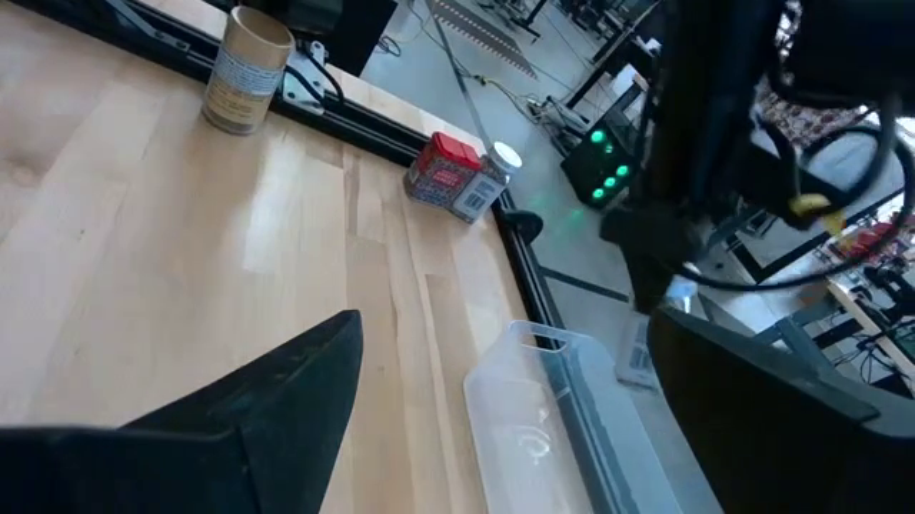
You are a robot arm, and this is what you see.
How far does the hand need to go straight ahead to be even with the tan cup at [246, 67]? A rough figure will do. 37 centimeters or so.
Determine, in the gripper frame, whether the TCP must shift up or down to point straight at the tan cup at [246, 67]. It's up.
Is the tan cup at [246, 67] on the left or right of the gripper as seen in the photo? Left for the tan cup at [246, 67].
